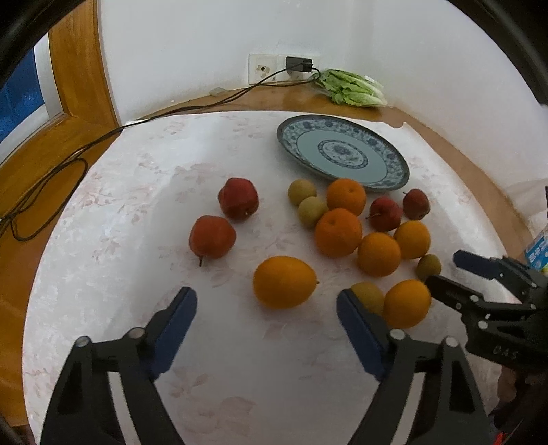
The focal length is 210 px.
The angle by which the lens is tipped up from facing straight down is 40°.
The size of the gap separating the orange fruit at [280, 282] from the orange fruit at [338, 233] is 3 centimeters.
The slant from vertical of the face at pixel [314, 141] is 88°.
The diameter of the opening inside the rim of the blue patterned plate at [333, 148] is 16 centimeters.
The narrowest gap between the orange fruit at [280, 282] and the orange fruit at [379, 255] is 4 centimeters.
